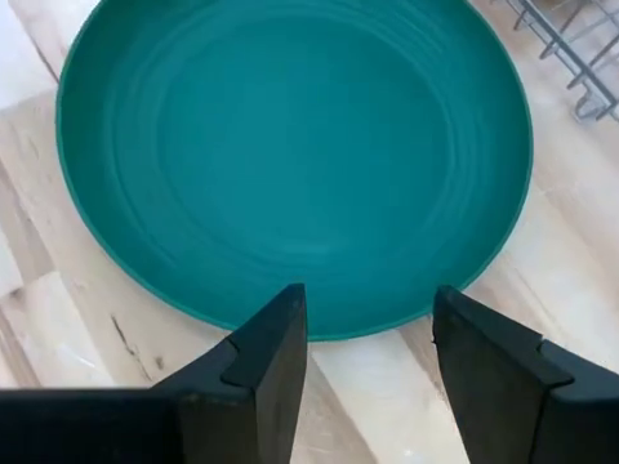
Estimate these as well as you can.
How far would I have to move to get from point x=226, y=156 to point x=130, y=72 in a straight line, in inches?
2.9
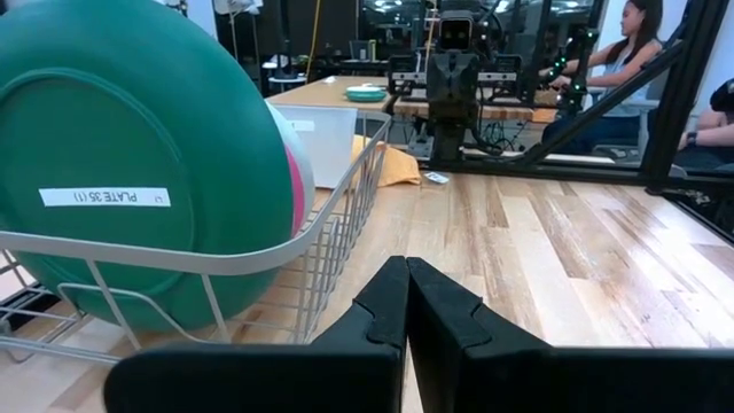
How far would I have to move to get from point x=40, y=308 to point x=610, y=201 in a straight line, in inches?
25.4
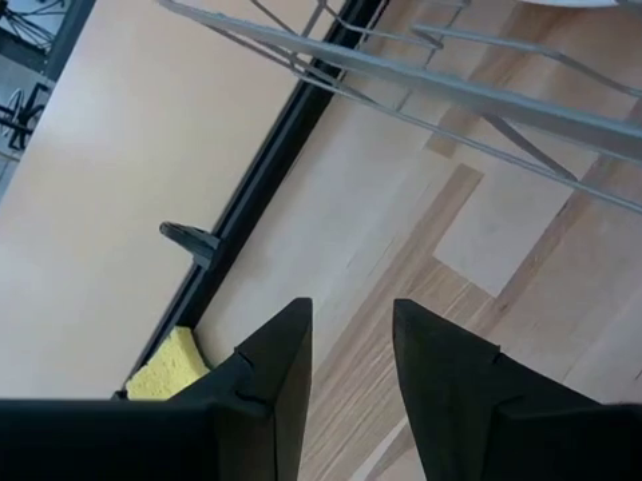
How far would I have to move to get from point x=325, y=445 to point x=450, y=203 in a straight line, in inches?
6.2
